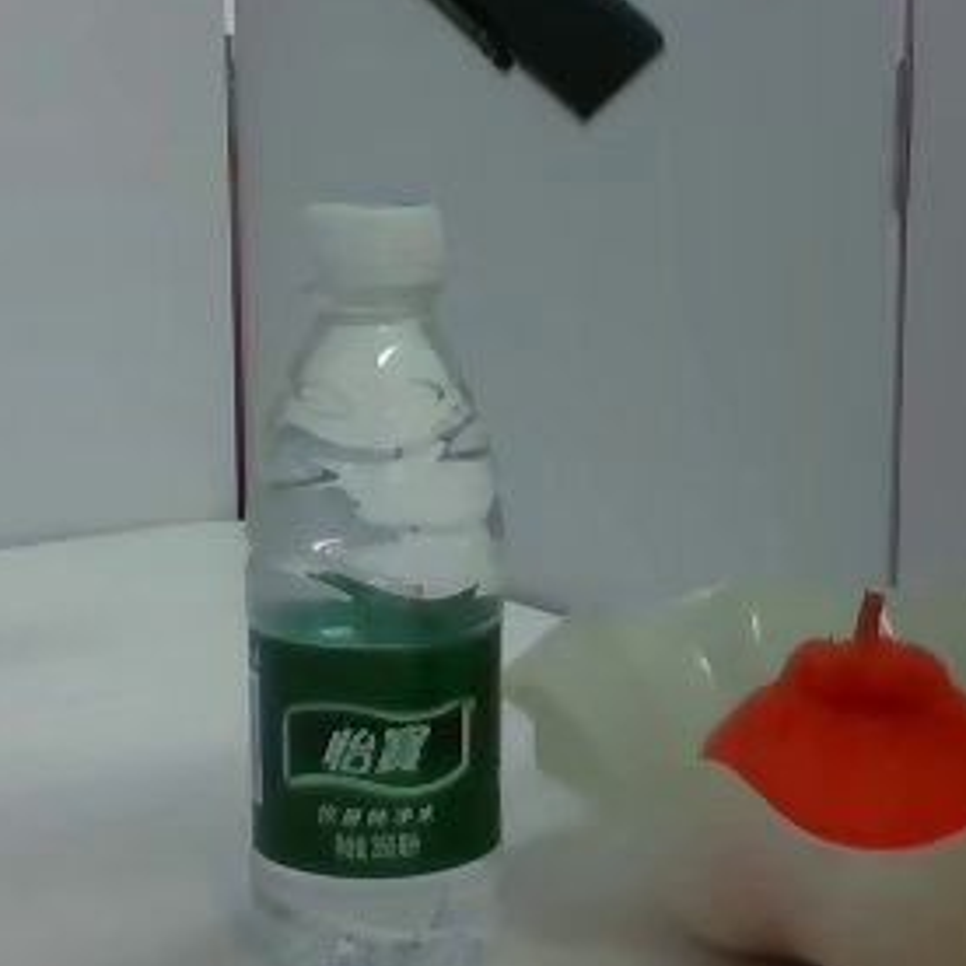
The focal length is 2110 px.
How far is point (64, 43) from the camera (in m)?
0.945
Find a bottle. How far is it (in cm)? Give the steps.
Pixel: (379, 621)
Endpoints: (246, 593), (498, 593)
Size in pixels = 498 - 246 = 252 px
True size ≈ 5.8 cm
Distance from the camera = focal length × true size / size in pixels = 2110 × 5.8 / 252 = 48.6 cm
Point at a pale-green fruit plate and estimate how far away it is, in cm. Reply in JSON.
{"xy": [659, 701], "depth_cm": 59.2}
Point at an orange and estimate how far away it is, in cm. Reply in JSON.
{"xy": [869, 740], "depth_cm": 49.5}
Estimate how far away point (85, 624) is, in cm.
82.4
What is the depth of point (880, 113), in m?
0.674
